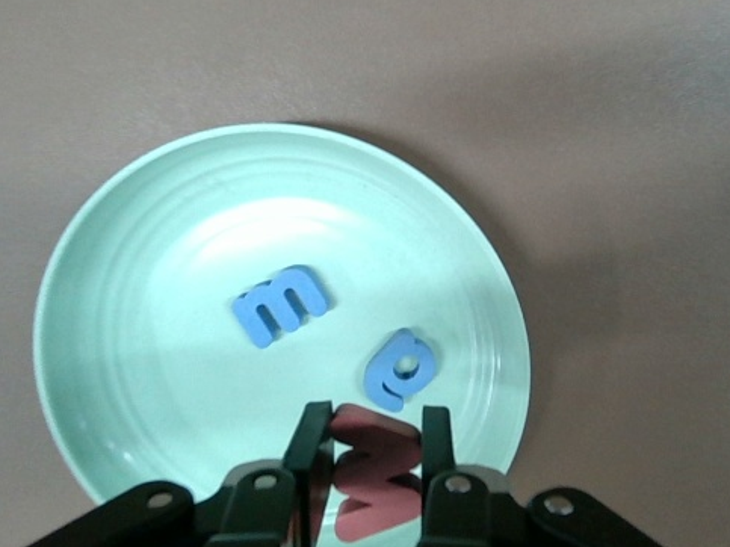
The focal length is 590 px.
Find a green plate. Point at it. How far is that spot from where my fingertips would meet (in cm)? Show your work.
Where the fingertips would meet: pixel (376, 456), depth ≈ 16.4 cm
Green plate: pixel (157, 390), depth ≈ 26.0 cm
Forward = object depth − fingertip depth = 26.0 − 16.4 = 9.6 cm
Right of the fingertips ≈ -10.4 cm
Down from the fingertips ≈ 0.7 cm
Distance = √(forward² + right² + down²) = √(9.6² + (-10.4)² + 0.7²) = 14.2 cm
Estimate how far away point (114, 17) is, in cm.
23.7
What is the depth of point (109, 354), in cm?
25.3
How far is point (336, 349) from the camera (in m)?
0.254
